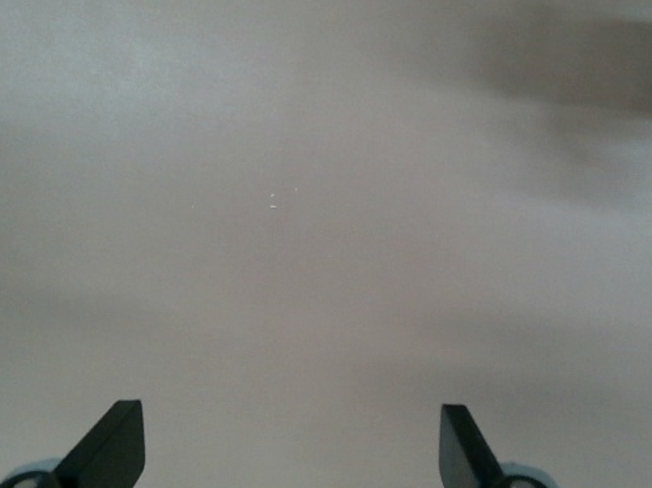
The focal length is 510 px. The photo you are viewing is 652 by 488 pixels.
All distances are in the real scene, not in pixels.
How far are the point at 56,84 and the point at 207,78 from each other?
0.539 ft

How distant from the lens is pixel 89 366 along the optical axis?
23.22 inches

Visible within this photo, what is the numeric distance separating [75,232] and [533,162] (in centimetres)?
51.3

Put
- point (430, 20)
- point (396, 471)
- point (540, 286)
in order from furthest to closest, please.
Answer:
point (396, 471)
point (540, 286)
point (430, 20)

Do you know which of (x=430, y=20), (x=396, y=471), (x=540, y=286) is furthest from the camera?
(x=396, y=471)

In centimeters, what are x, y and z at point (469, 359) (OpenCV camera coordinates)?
(16.4, 13.2, 57.9)

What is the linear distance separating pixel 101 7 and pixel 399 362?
1.663 feet

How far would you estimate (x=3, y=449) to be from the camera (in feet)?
1.99

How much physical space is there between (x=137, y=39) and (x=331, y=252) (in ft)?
1.01

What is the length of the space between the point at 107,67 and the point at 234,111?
14.4 centimetres

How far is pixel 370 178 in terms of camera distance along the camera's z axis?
55.1 centimetres

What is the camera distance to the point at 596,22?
1.710ft

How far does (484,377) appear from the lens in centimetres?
58.1

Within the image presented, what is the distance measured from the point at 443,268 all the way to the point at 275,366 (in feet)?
0.73

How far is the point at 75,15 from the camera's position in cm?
53.2

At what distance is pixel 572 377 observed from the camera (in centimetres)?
57.9

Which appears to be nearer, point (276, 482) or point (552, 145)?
point (552, 145)

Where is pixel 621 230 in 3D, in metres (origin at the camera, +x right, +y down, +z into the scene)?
(0.327, -0.015, 0.553)

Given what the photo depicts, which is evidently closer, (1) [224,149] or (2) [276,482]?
(1) [224,149]

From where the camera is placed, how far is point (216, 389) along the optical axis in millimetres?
591

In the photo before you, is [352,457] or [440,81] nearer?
[440,81]

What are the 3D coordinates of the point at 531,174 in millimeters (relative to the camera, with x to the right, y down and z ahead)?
(224, -76, 546)

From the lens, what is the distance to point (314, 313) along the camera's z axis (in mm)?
575
